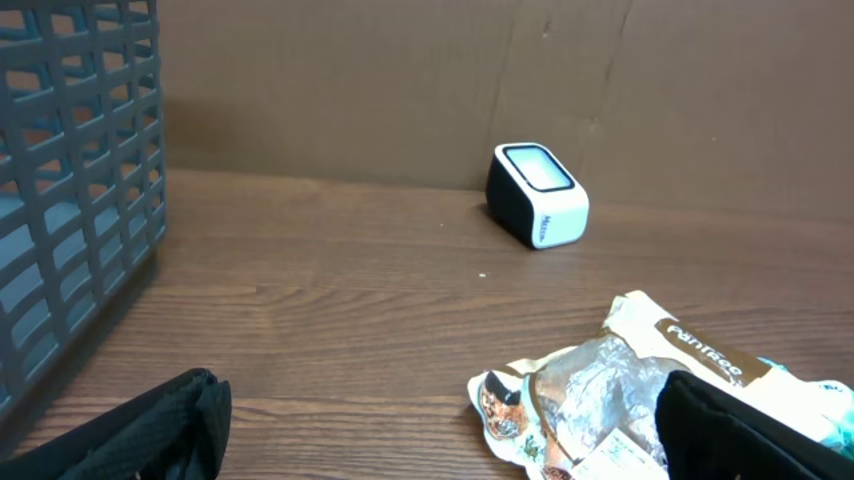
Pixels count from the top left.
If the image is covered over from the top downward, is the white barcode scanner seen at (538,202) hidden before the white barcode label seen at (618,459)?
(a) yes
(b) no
(a)
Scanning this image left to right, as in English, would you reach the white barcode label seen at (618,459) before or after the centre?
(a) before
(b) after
(b)
